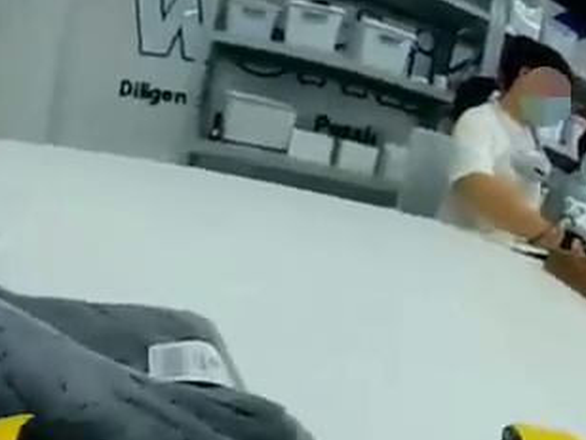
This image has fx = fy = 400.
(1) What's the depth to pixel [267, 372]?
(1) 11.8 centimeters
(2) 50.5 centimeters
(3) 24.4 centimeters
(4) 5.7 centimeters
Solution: 3
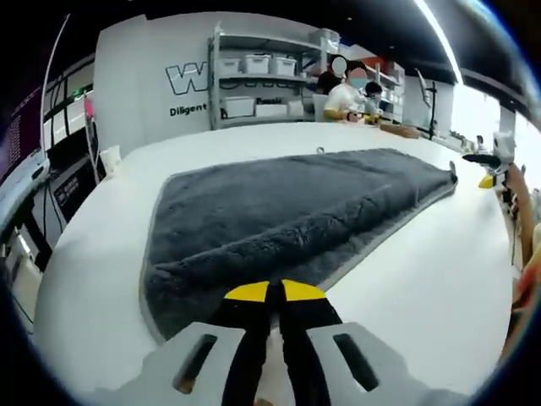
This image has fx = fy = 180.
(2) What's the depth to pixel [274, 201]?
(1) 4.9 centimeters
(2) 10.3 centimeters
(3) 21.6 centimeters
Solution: 3
